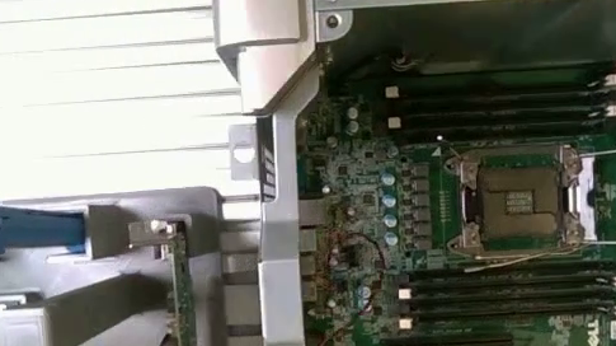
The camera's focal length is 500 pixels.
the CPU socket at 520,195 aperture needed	0.079 m
